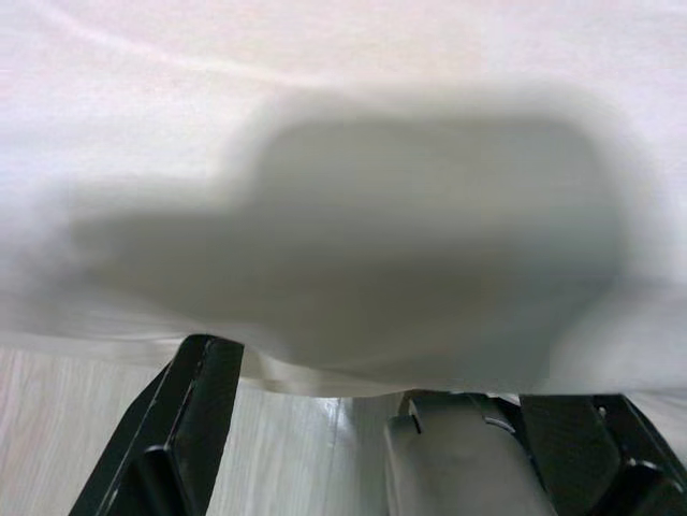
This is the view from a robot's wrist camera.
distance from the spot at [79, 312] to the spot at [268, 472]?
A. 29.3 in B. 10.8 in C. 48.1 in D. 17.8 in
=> D.
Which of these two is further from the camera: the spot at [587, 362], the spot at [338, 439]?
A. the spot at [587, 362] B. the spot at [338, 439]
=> B.
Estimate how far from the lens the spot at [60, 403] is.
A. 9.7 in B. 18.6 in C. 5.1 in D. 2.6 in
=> B.
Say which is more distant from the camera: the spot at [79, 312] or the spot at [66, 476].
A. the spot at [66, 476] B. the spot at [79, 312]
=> A.
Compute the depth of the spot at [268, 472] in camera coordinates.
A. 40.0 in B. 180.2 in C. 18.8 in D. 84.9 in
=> C.
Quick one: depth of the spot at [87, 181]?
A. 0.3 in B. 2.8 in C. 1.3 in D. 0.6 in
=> B.
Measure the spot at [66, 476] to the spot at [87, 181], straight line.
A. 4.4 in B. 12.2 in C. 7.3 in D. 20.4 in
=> D.
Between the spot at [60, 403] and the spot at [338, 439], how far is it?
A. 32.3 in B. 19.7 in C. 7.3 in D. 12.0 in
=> D.
